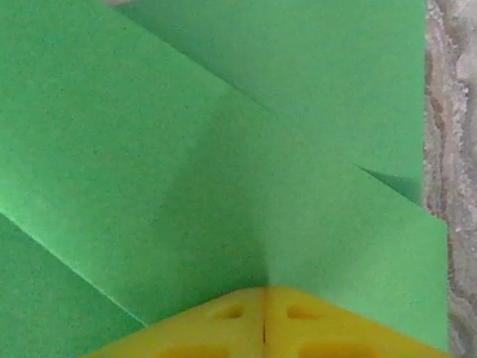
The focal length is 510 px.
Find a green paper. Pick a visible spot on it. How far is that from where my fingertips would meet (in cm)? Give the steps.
Where the fingertips would meet: at (260, 315), depth ≈ 9.3 cm
Green paper: at (179, 195), depth ≈ 7.0 cm
Ahead = object depth - fingertip depth = 7.0 - 9.3 = -2.3 cm
Right of the fingertips ≈ -1.2 cm
Down from the fingertips ≈ -2.5 cm
Distance = sqrt(ahead^2 + right^2 + down^2) = sqrt((-2.3)^2 + (-1.2)^2 + (-2.5)^2) = 3.6 cm
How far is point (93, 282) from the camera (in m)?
0.067
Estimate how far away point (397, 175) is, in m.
0.096
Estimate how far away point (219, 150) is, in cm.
7.1
